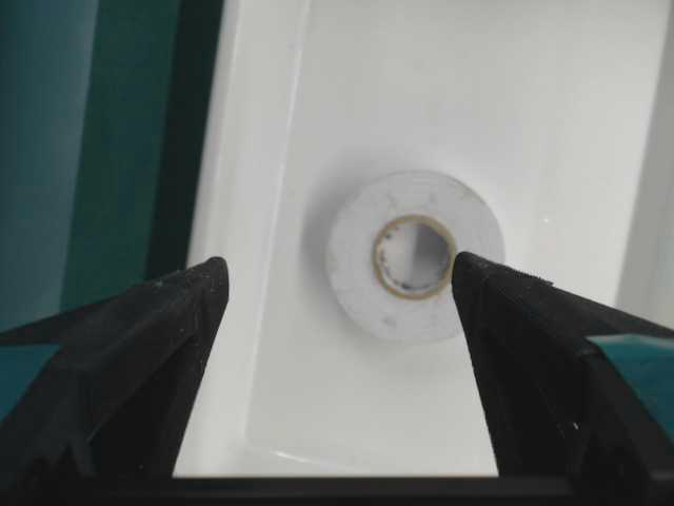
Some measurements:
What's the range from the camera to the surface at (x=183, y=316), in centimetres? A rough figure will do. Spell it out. thirteen centimetres
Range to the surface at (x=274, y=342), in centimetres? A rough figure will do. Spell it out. thirty-two centimetres
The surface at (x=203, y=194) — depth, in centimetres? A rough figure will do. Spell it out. twenty-eight centimetres
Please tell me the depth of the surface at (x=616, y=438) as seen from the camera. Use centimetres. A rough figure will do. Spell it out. nine centimetres
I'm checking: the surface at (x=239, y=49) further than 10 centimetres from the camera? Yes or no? yes
